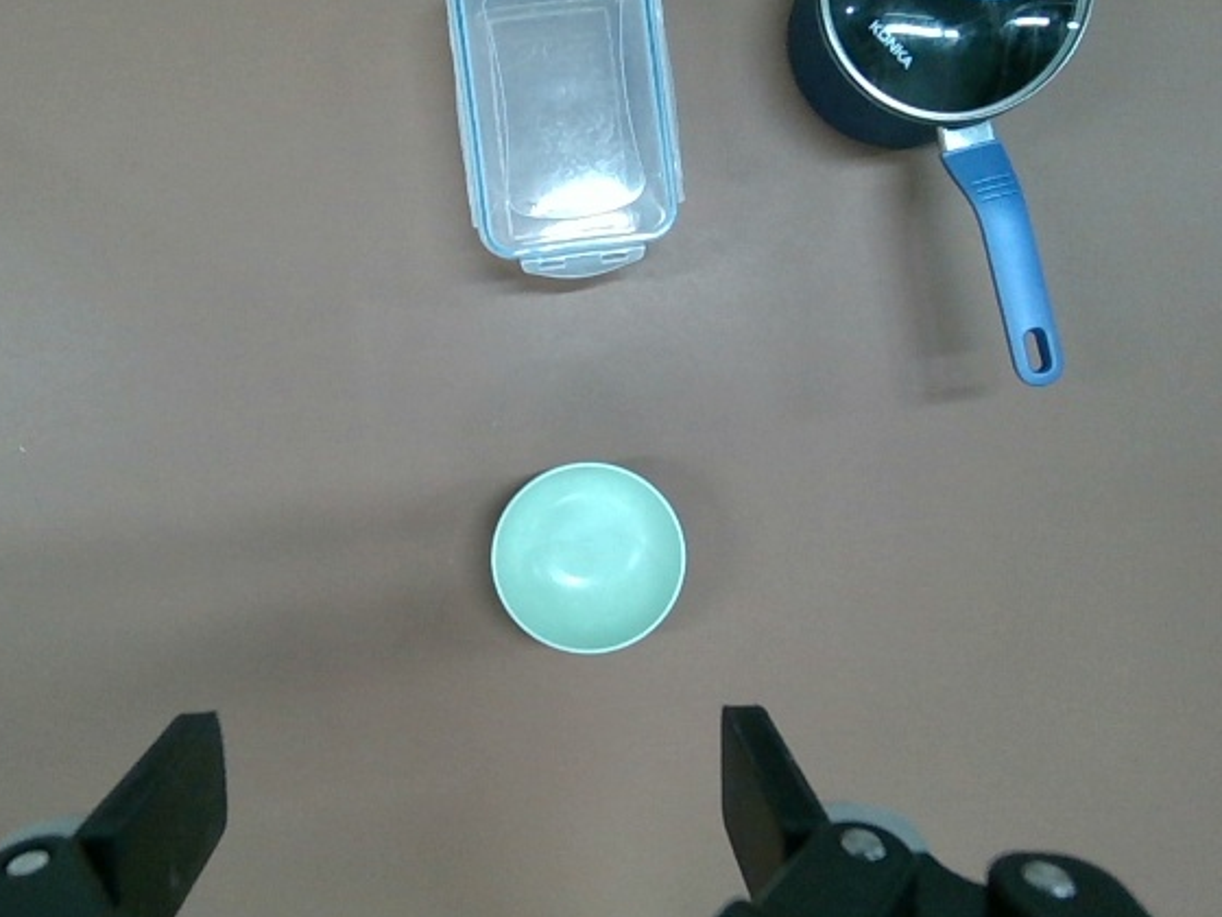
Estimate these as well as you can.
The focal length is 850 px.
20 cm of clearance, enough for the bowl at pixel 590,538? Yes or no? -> yes
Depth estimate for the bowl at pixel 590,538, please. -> approximately 62.9 cm
